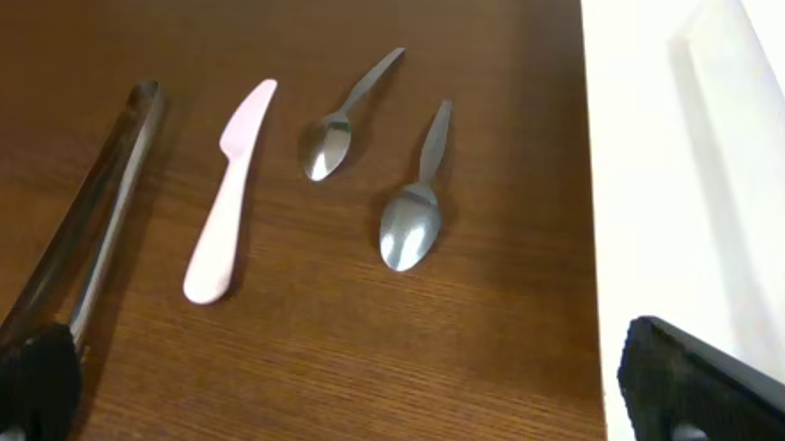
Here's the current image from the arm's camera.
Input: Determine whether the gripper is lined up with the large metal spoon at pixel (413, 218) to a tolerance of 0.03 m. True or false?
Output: false
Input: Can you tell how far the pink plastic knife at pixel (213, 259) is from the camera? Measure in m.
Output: approx. 0.277 m
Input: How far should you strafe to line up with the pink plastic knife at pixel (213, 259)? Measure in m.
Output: 0.067 m to the left
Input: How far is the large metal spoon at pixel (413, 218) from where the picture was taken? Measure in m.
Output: approx. 0.274 m
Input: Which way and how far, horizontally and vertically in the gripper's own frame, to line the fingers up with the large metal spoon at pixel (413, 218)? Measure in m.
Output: 0.028 m to the right; 0.078 m down
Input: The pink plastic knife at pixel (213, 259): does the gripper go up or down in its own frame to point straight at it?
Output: down
